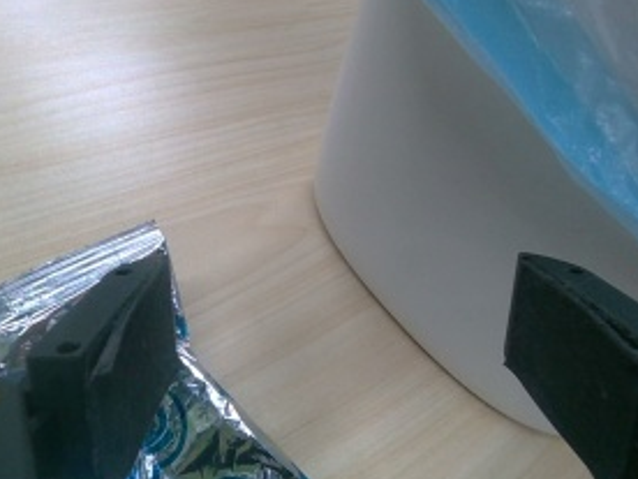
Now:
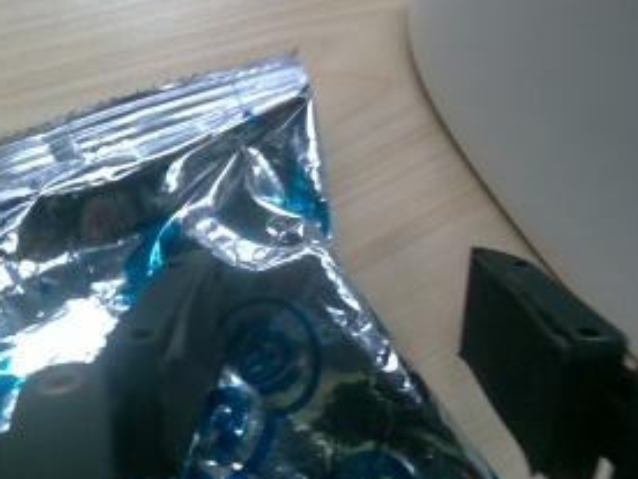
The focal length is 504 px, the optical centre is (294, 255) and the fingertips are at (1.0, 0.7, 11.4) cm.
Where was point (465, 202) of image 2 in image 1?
[359, 305]
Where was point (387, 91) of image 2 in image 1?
[303, 235]
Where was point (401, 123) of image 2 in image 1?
[312, 257]
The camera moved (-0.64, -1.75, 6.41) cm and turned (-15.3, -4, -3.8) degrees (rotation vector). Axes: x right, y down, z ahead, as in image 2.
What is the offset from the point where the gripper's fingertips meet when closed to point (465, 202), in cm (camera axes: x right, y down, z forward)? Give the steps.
Same point in image 1: (359, 305)
Lens distortion: small
Without the rotation = (359, 305) rotated by (15.3, 4, 3.8) degrees = (397, 175)
Disparity in x = 397 - 465 = -68 px
Pixels from centre = 397 - 294 = 103 px
Depth = (focal length * move right - pixels from centre * move ahead) / disparity = (504 * (-0.64) - 103 * 6.41) / (-68) = (-322.56 - 660.23) / (-68) = -982.79 / (-68) = 14.5 cm
Right of the camera = (x - centre x) * depth / focal length = (465 - 294) * 14.5 / 504 = 4.9 cm
Down from the camera = (y - centre y) * depth / focal length = (202 - 255) * 14.5 / 504 = -1.5 cm
Offset = (right, down, depth) - fingertips = (4.9, -1.5, 14.5) - (1.0, 0.7, 11.4) = (3.9, -2.2, 3.1) cm
Is that point where the fingertips would close? no
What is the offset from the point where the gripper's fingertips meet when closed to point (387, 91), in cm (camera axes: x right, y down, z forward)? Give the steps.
Same point in image 1: (303, 235)
Lens distortion: small
Without the rotation = (303, 235) rotated by (15.3, 4, 3.8) degrees = (346, 97)
Disparity in x = 346 - 387 = -41 px
Pixels from centre = 346 - 294 = 52 px
Depth = (focal length * move right - pixels from centre * move ahead) / disparity = (504 * (-0.64) - 52 * 6.41) / (-41) = (-322.56 - 333.32) / (-41) = -655.88 / (-41) = 16.0 cm
Right of the camera = (x - centre x) * depth / focal length = (387 - 294) * 16.0 / 504 = 3.0 cm
Down from the camera = (y - centre y) * depth / focal length = (91 - 255) * 16.0 / 504 = -5.2 cm
Offset = (right, down, depth) - fingertips = (3.0, -5.2, 16.0) - (1.0, 0.7, 11.4) = (2.0, -5.9, 4.6) cm
Is that point where the fingertips would close? no
